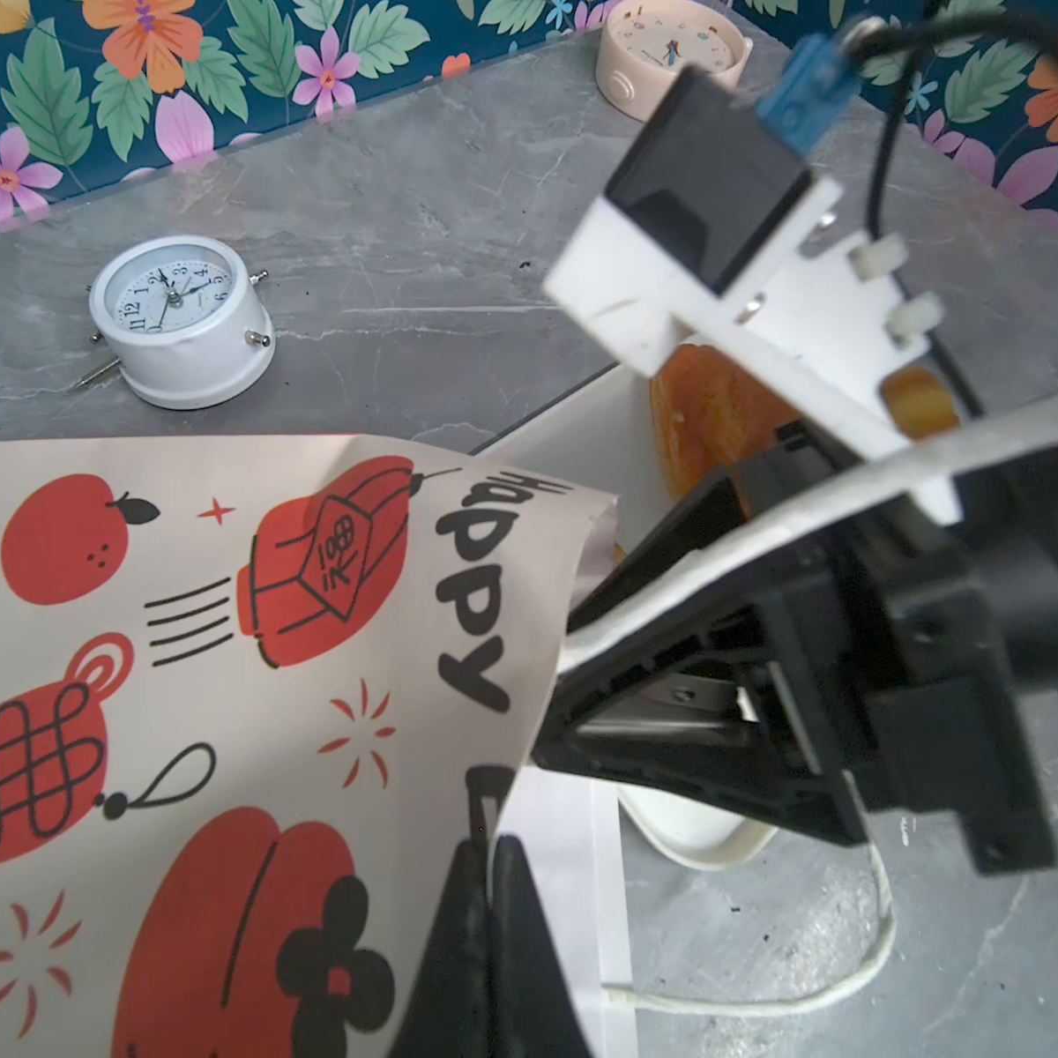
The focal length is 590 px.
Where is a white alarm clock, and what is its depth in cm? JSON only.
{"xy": [184, 324], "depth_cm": 31.4}
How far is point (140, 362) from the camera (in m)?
0.309
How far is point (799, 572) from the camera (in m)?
0.112
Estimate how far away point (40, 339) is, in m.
0.351
